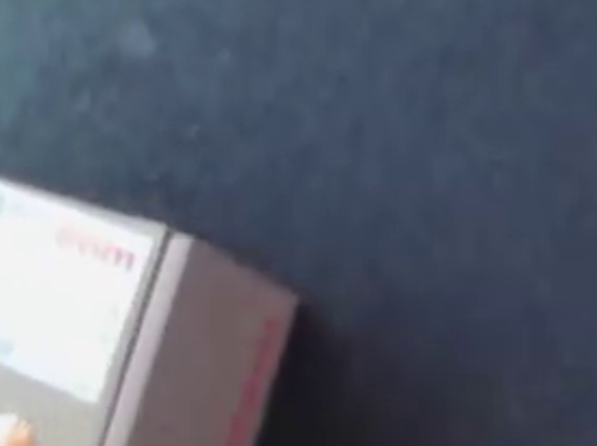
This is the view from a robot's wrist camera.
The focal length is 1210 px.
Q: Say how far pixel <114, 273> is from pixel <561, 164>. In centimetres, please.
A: ~14.9 cm.
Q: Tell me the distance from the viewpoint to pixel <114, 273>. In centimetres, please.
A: ~30.5 cm.
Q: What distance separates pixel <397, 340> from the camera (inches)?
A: ~14.6 in.
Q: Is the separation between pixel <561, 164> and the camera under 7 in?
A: No.
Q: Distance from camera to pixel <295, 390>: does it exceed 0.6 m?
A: No.
